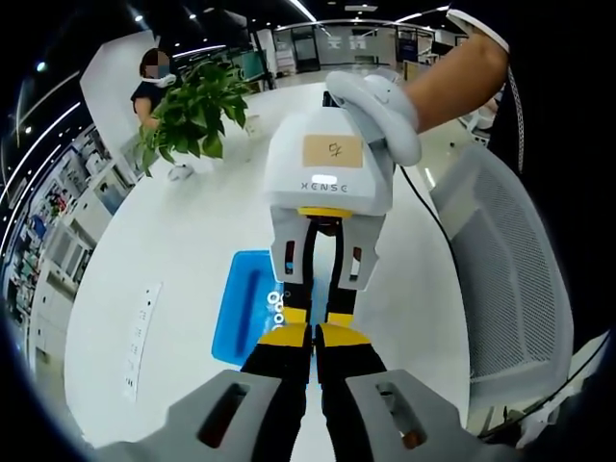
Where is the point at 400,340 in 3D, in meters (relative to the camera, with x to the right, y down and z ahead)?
(0.122, 0.150, 0.233)

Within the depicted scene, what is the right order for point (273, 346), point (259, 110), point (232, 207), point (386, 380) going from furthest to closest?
point (259, 110)
point (232, 207)
point (273, 346)
point (386, 380)

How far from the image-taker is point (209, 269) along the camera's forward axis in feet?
1.154

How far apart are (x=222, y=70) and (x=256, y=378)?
0.656 meters

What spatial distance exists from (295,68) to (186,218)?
614.8cm

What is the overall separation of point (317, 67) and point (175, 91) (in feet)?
19.857

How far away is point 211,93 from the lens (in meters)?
0.401

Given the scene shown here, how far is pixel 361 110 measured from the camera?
0.082m

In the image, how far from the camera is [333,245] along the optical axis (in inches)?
13.75

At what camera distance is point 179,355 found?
245 mm

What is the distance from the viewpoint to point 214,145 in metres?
0.465

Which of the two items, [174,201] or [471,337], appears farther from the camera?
[174,201]

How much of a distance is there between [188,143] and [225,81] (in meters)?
0.202

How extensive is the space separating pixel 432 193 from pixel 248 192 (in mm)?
432

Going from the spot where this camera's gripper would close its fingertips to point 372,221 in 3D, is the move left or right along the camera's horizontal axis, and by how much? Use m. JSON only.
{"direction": "right", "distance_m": 0.040}

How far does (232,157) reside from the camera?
62.3cm

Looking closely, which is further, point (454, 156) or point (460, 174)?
point (454, 156)

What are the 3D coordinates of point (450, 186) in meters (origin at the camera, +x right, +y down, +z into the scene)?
(0.287, -0.094, 0.344)

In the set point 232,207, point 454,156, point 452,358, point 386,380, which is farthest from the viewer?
point 454,156

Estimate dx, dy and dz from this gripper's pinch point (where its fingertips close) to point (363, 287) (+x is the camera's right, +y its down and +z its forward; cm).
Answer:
(3.7, -1.4, 3.9)

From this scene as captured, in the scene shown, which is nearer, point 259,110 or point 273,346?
point 273,346

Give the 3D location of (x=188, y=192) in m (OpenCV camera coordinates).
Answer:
(-0.388, -0.123, 0.542)

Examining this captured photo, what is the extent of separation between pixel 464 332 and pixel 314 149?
0.322m

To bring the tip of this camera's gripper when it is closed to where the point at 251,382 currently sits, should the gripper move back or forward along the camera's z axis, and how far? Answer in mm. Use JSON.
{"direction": "back", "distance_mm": 66}

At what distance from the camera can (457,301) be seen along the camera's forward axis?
24.6cm

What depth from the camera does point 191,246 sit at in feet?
1.299

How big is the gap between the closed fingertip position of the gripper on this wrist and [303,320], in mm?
48
